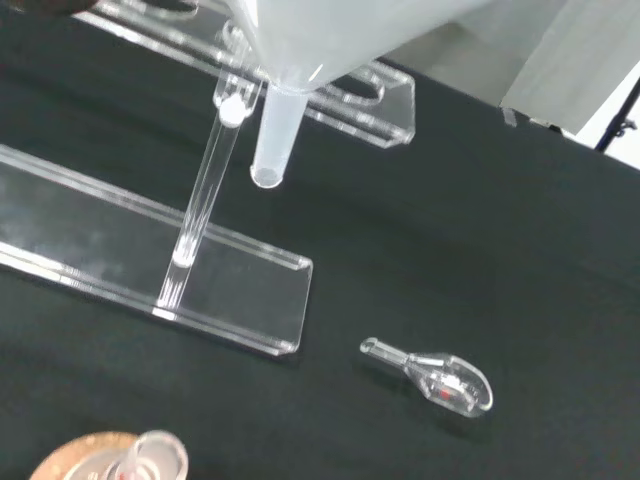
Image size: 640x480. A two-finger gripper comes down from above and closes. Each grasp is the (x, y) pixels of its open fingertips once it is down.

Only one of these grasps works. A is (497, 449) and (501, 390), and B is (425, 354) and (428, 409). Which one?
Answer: B

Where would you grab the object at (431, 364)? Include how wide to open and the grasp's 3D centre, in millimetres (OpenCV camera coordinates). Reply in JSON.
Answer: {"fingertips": [[425, 415], [435, 351]], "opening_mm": 64, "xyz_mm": [81, 105, 459]}

